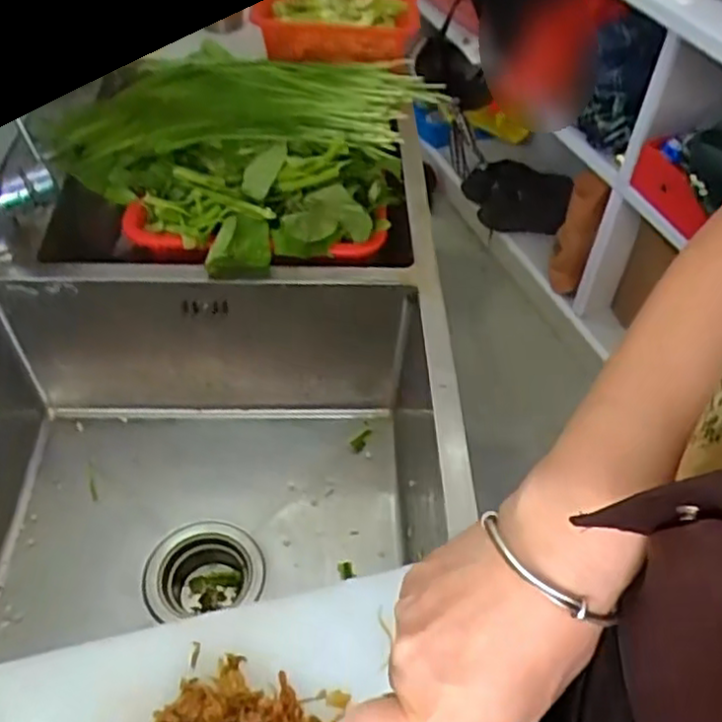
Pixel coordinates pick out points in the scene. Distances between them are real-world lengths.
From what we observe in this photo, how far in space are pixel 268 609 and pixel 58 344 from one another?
356mm

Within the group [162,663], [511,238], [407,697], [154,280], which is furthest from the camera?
[511,238]

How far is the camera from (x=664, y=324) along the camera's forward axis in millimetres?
308

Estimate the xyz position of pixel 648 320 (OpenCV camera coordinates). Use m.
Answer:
(0.127, -0.018, 0.315)

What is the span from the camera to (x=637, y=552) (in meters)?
0.27

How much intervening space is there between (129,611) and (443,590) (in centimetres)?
41.8

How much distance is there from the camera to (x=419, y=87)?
2.019 feet

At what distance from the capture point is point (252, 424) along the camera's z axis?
28.69 inches

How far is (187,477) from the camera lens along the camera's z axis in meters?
0.69

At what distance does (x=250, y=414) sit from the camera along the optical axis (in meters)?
0.73

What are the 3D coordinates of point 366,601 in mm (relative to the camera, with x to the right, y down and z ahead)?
(3, 147, 434)

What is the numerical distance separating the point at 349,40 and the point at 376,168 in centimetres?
13.5

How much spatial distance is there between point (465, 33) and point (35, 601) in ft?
3.11

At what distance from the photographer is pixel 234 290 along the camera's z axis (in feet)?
2.04

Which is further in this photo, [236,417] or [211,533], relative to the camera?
[236,417]

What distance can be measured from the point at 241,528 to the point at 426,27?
2.754ft

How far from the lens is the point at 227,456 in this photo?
705 millimetres

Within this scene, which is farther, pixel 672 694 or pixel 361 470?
pixel 361 470

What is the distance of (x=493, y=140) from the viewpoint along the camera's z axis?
1351mm

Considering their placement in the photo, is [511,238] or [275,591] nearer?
[275,591]

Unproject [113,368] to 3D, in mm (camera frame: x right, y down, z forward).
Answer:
(-236, 7, 679)

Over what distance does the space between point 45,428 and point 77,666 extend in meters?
0.35

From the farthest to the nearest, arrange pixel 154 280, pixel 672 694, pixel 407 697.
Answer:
pixel 154 280 > pixel 407 697 > pixel 672 694
